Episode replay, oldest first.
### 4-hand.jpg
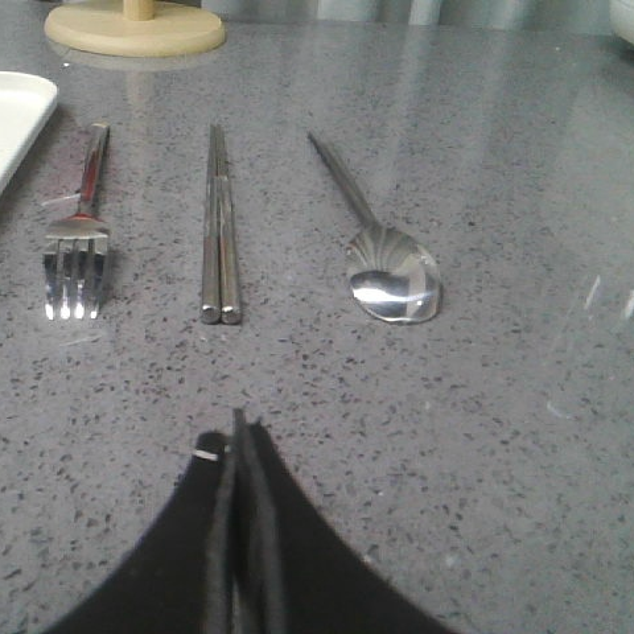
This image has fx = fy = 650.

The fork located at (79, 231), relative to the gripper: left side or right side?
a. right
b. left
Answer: b
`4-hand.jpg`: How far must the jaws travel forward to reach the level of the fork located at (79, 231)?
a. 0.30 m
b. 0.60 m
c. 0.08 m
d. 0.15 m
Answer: d
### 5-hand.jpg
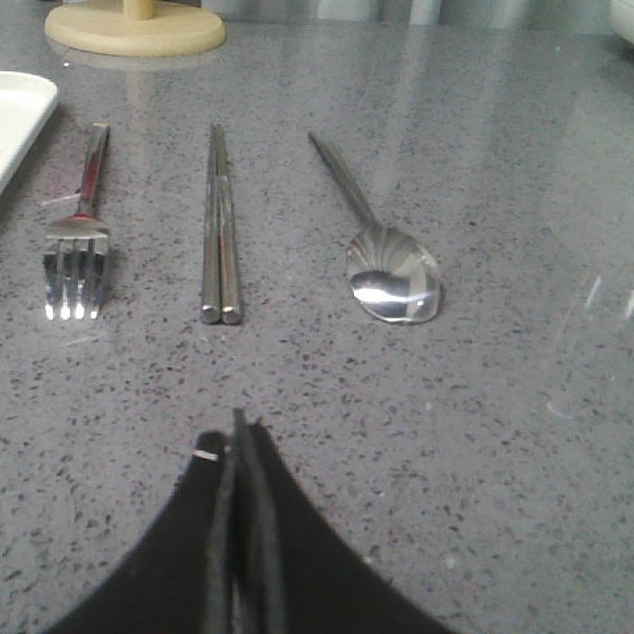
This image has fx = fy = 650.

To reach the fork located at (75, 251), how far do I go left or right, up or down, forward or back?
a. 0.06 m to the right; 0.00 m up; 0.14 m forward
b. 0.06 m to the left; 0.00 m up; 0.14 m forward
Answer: b
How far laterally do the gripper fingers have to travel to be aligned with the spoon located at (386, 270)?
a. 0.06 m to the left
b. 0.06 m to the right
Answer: b
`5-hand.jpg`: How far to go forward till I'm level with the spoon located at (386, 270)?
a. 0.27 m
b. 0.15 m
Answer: b
